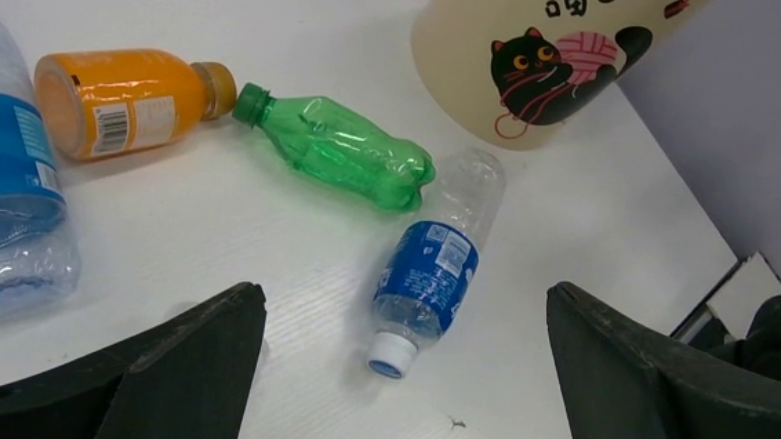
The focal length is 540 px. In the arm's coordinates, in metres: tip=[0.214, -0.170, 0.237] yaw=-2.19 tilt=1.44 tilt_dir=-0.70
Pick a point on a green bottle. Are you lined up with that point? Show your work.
Green bottle: at (329, 142)
Going straight down, the gripper lands at: (226, 423)
Gap right in the picture ≈ 0.032 m
Gap up in the picture ≈ 0.197 m
Picture right, in the arm's axes = (cos(yaw), sin(yaw)) = (cos(-2.19), sin(-2.19)) = (-0.580, -0.814)
Picture up, in the arm's axes = (-sin(yaw), cos(yaw)) = (0.814, -0.580)
Move = gap right · picture right + gap up · picture up = 0.032 · (-0.580, -0.814) + 0.197 · (0.814, -0.580) = (0.142, -0.140) m
Target = tip + move = (0.214, -0.170) + (0.142, -0.140) = (0.356, -0.310) m
Length of the move = √(0.142² + (-0.140)²) = 0.199 m
Lined up (within 0.02 m)? 0.199 ≥ 0.02, so no
